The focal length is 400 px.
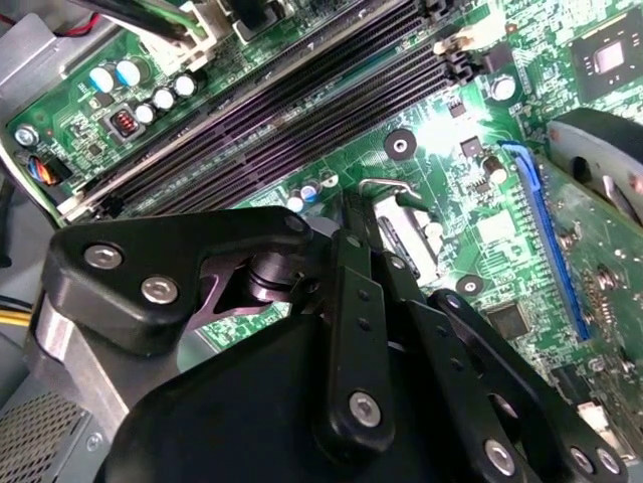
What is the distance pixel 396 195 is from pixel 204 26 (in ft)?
0.295

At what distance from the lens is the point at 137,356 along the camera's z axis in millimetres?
73

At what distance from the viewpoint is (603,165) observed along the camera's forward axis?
0.099m

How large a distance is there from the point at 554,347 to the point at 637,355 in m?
0.077

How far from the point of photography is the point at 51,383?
0.082m

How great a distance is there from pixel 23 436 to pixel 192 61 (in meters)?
0.156

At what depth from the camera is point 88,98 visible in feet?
0.465

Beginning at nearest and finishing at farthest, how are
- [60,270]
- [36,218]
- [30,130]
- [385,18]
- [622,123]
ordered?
[60,270] < [622,123] < [385,18] < [30,130] < [36,218]

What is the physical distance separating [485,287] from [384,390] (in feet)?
0.426

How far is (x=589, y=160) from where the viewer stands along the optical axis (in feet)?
0.342

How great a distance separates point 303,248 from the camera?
113mm

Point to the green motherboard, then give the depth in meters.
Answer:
[457, 162], 0.151 meters

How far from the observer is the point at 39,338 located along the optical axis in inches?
3.04

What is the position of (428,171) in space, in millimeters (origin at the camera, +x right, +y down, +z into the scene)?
(42, -26, 153)

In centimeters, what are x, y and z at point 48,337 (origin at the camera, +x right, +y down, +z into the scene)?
(-5.2, 1.9, 7.5)

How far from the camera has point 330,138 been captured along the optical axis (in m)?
0.144

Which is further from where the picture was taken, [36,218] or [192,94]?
[36,218]

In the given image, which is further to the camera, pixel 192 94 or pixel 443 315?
pixel 192 94
